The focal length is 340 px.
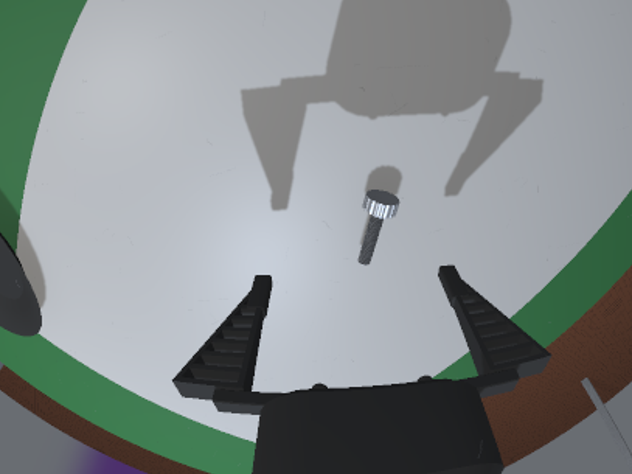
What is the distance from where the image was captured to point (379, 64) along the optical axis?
0.151 metres

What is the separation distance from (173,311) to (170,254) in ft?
0.183

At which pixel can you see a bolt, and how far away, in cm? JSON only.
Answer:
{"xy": [379, 207], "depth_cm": 17.5}

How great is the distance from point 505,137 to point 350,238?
112mm

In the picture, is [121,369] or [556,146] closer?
[556,146]

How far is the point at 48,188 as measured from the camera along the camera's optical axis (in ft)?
0.615

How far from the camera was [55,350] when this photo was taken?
0.297m

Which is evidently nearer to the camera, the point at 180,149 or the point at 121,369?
the point at 180,149

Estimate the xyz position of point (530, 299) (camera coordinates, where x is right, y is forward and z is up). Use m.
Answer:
(0.177, 0.244, -0.058)

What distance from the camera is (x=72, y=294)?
0.241 m

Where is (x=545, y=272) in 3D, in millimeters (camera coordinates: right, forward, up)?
(182, 230, -35)

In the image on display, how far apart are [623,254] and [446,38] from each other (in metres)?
0.271

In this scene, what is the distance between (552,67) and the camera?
14.6 centimetres

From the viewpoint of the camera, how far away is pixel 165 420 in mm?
358

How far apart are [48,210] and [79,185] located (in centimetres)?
4.4

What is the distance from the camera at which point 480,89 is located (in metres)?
0.156

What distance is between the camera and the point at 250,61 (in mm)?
150

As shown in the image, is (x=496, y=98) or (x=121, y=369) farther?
(x=121, y=369)
